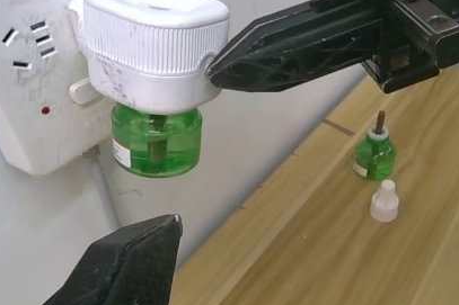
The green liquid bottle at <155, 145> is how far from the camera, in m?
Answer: approximately 0.195m
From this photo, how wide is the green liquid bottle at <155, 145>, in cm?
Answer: approximately 3.8cm
